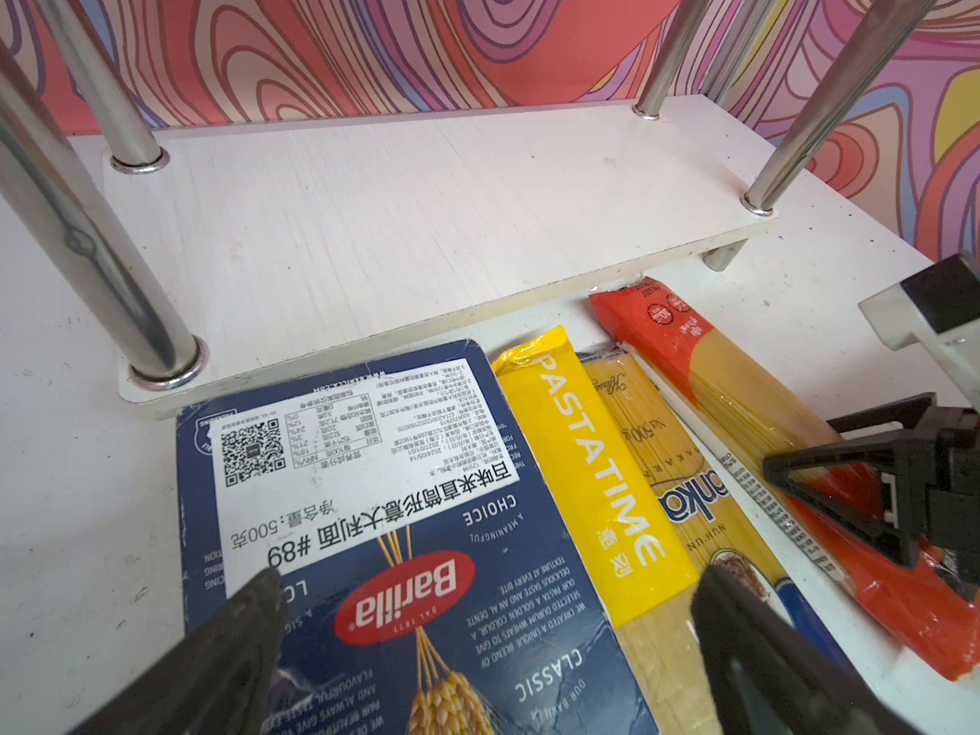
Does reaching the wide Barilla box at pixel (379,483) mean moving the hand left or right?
Left.
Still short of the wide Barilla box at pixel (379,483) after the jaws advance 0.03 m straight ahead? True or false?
True.
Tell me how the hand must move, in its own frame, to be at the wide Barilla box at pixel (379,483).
0.043 m to the left; 0.029 m down; 0.065 m forward.
